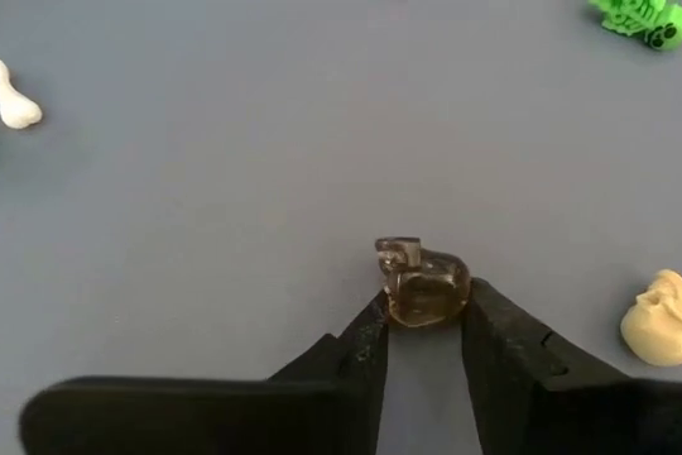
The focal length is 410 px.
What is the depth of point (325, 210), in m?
0.116
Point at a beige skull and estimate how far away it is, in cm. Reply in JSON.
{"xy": [663, 317], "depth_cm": 10.1}
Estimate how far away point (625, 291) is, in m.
0.114
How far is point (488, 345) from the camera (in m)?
0.076
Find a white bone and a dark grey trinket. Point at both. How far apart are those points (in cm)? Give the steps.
White bone: pixel (4, 94), depth ~ 11.6 cm
Dark grey trinket: pixel (421, 283), depth ~ 9.7 cm
Offset across the image ~ 12.8 cm
Depth offset = 11.6 - 9.7 = 1.9 cm
Straight-line distance = sqrt(offset across the image**2 + depth offset**2) = sqrt(12.8**2 + 1.9**2) = 12.9 cm
